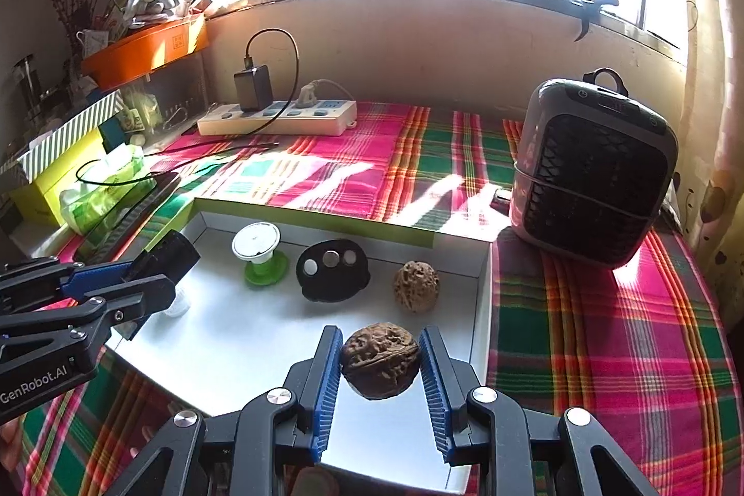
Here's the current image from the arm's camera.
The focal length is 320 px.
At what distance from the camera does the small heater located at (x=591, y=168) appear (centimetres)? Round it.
16 cm

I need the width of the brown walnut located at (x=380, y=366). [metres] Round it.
0.03 m

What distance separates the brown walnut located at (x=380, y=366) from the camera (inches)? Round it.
4 in

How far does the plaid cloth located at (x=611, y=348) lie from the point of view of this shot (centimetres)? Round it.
17 cm

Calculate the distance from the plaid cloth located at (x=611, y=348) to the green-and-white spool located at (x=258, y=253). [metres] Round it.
0.25 m

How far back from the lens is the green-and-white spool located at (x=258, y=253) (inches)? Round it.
8 in

